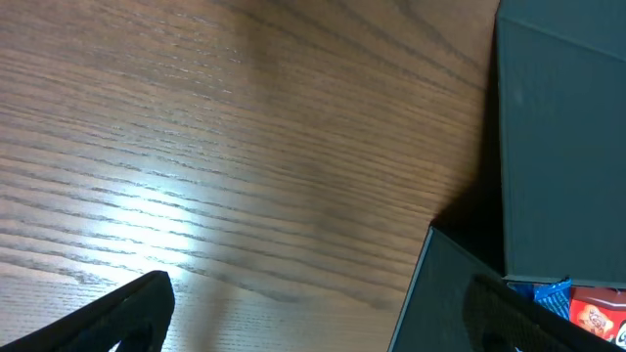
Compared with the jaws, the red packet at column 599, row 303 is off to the right.
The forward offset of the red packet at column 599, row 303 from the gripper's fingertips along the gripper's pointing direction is 0.10 m.
